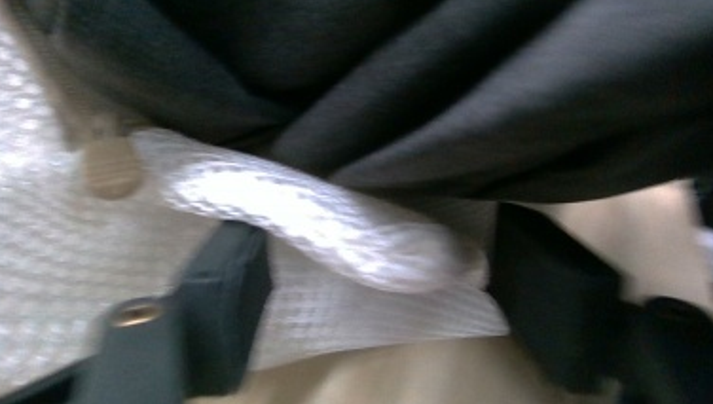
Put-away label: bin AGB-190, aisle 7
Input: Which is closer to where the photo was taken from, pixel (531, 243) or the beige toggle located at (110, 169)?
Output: pixel (531, 243)
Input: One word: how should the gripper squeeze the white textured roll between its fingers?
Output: Gently
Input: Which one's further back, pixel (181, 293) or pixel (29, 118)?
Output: pixel (29, 118)
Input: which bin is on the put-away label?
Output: The label says bin AGB-190.
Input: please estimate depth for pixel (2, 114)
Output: ~10.4 cm
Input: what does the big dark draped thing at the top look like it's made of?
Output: Soft woven fabric
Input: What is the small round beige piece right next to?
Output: Left end of the white roll
